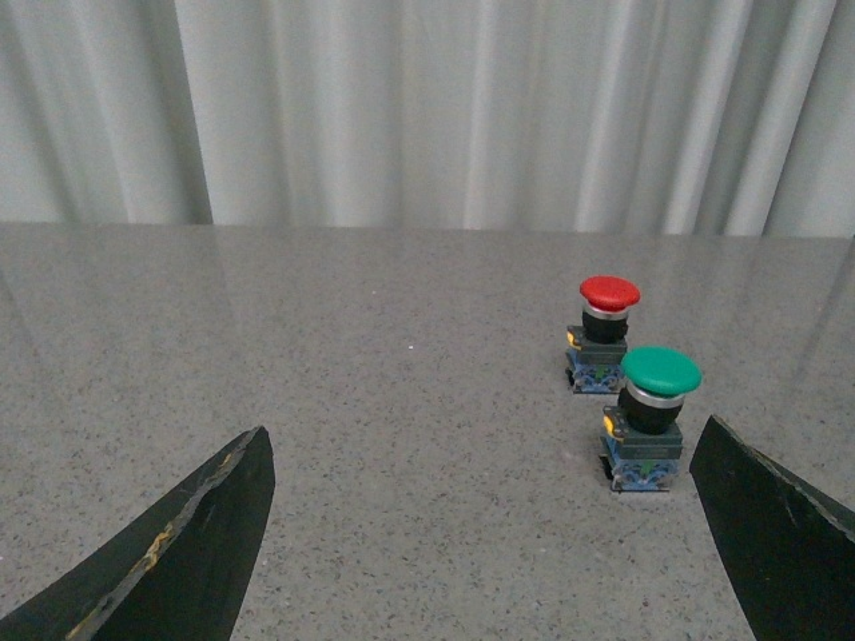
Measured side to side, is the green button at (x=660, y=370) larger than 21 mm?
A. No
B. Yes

B

